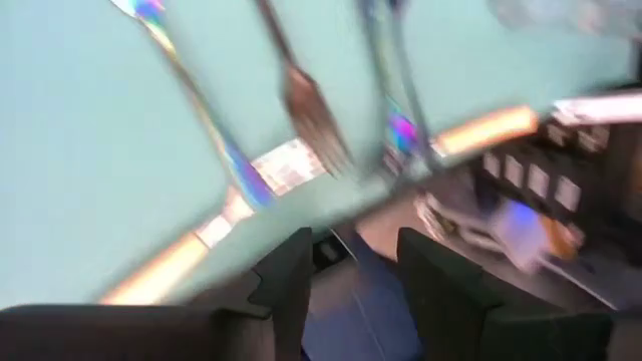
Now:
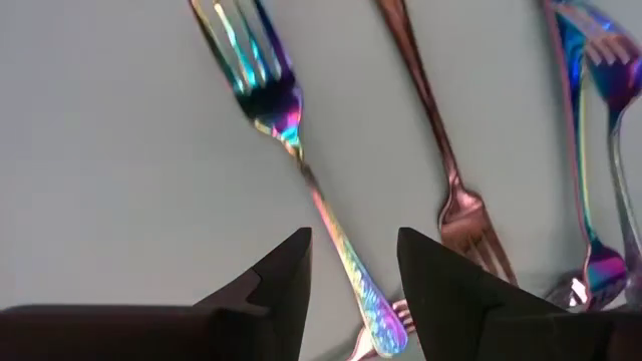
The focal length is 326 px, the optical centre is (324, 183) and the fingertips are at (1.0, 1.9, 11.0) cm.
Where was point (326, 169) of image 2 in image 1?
[196, 59]
